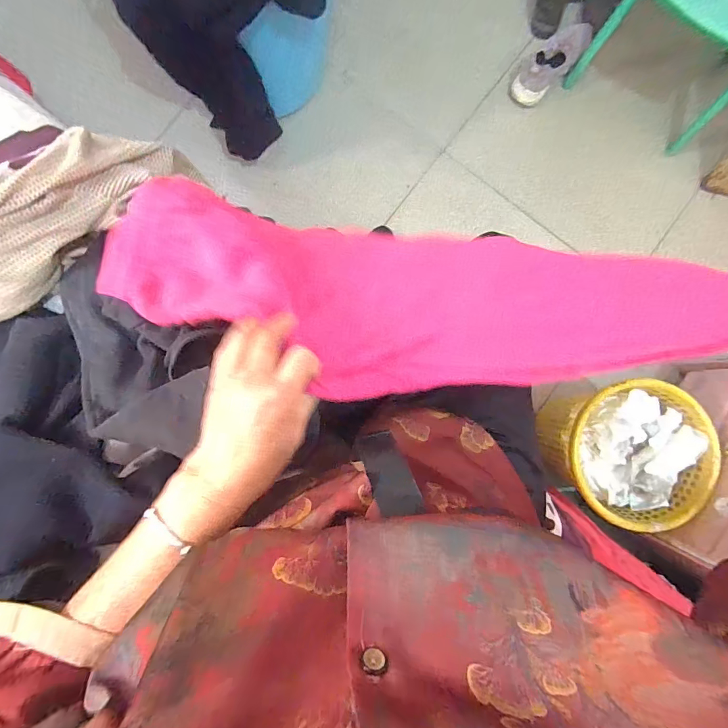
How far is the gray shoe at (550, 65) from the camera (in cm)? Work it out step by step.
Edges: (588, 23), (512, 100)
Actual span across the view ≈ 26.7 cm
Span in the image = √((588 - 512)² + (100 - 23)²) = 108 px
Focal length ≈ 400 px
Distance = focal length × actual span / span in the image = 400 × 26.7 / 108 = 98.9 cm
